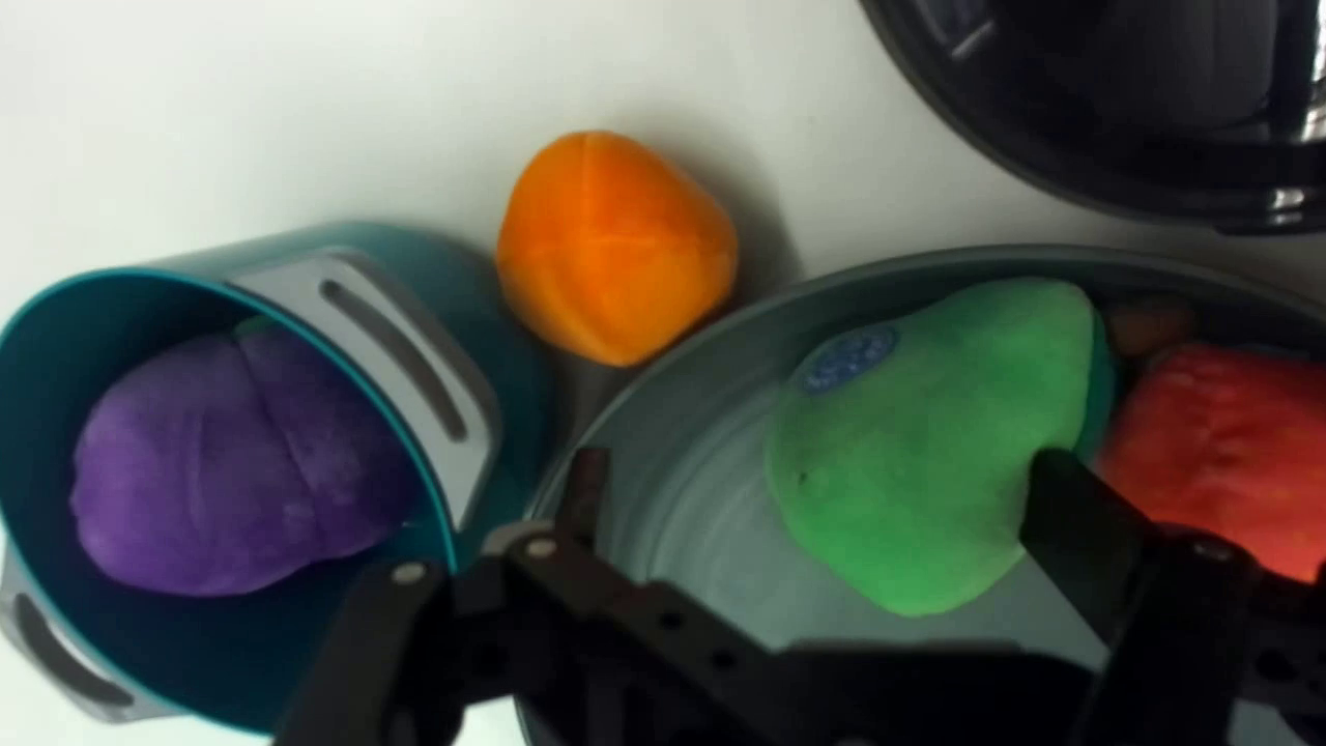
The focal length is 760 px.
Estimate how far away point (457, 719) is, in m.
0.114
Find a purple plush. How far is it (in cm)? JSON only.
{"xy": [238, 465], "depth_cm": 17.4}
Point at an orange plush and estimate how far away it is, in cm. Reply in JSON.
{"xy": [610, 248], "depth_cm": 16.2}
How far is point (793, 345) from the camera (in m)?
0.193
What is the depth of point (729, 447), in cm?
21.2
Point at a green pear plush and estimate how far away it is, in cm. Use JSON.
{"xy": [932, 435], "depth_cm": 14.6}
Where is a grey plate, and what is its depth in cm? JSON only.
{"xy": [693, 498], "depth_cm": 22.0}
